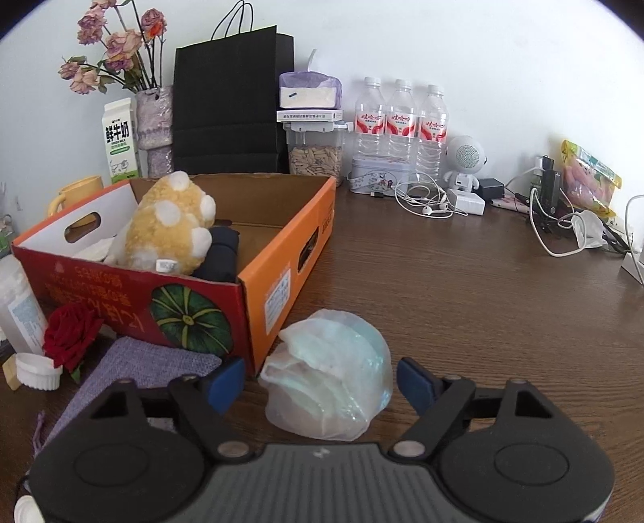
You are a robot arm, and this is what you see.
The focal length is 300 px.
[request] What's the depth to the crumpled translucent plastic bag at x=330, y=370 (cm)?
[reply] about 11.0 centimetres
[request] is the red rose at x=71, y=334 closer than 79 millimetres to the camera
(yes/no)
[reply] no
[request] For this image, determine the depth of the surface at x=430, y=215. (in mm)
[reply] about 438 millimetres
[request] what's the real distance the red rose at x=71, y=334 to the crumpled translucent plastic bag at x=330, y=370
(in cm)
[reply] about 18.9 centimetres
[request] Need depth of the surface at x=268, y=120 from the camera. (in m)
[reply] about 0.485 metres
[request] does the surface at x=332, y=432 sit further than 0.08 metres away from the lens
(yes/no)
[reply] yes
